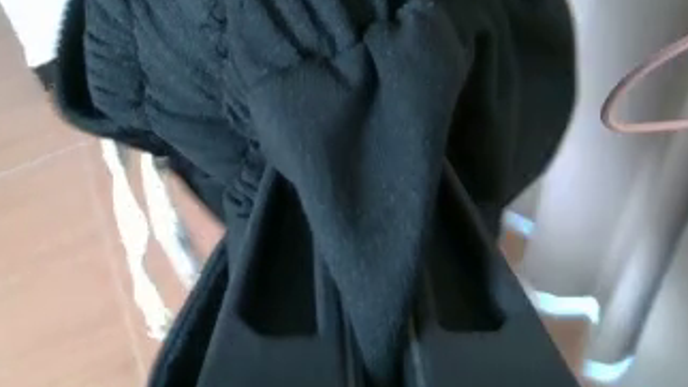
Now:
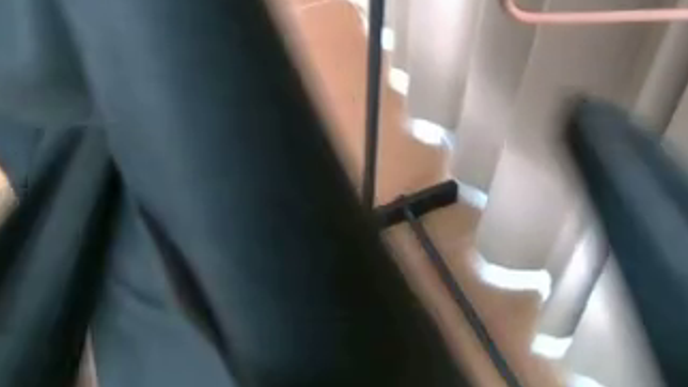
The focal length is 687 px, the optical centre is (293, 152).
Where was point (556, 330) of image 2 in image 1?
[609, 354]
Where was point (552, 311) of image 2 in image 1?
[604, 335]
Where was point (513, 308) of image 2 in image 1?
[565, 336]
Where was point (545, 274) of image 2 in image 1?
[593, 300]
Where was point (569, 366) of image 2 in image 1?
out of view
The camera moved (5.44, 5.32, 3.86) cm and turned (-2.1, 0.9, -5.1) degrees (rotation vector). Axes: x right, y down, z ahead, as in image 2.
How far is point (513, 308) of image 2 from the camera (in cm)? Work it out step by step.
Same point in image 1: (565, 336)
Lens distortion: small
Corrected for the turn = (565, 336) rotated by (2.1, -0.9, 5.1) degrees = (534, 331)
Disparity in y = 331 - 308 = 23 px
Pixels from centre = 331 - 152 = 179 px
Depth = (focal length * move down - pixels from centre * move ahead) / disparity = (687 * 5.32 - 179 * 3.86) / 23 = (3654.84 - 690.94) / 23 = 2963.9 / 23 = 128.9 cm
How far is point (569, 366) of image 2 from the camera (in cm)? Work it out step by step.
Same point in image 1: out of view, so can't triangulate
Depth by eye ≈ 115.5 cm
